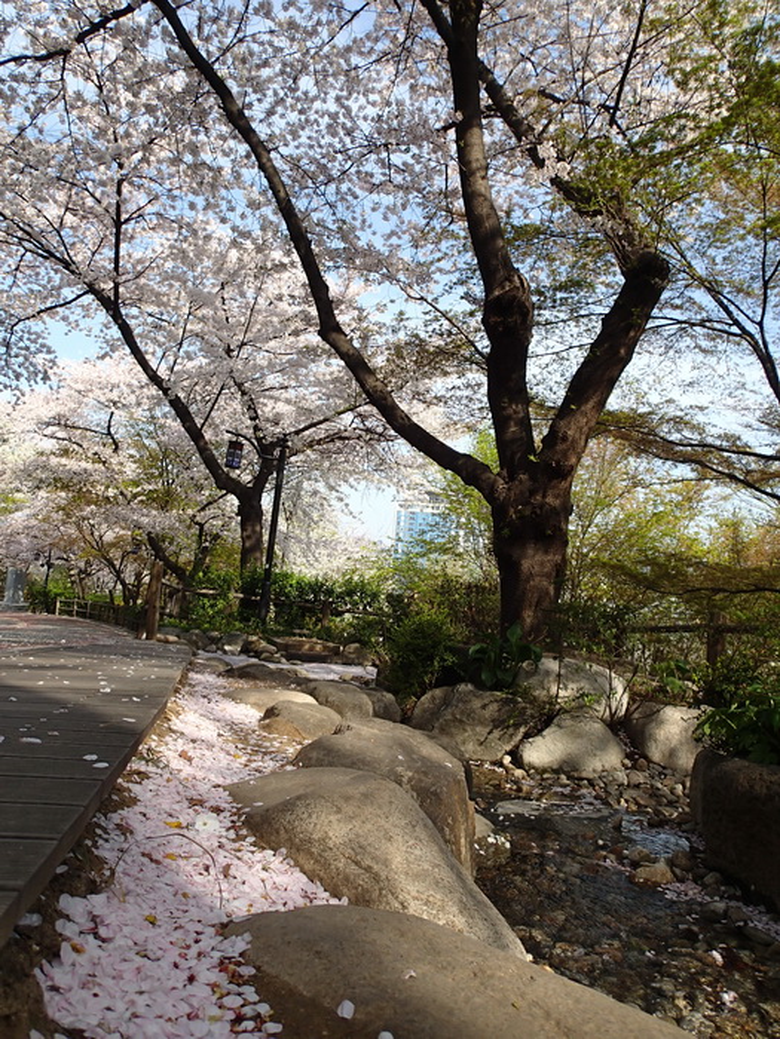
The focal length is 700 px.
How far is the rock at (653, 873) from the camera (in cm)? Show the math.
Edge pixels: (632, 879), (672, 871)
Physical span ≈ 24.2 cm
Apparent span = √((672 − 632)² + (879 − 871)²) = 41 px
Distance = focal length × physical span ÷ apparent span = 700 × 24.2 ÷ 41 = 413.2 cm
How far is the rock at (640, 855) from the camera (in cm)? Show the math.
Edge pixels: (626, 858), (658, 858)
Physical span ≈ 19.5 cm
Apparent span = 658 − 626 = 32 px
Distance = focal length × physical span ÷ apparent span = 700 × 19.5 ÷ 32 = 426.6 cm
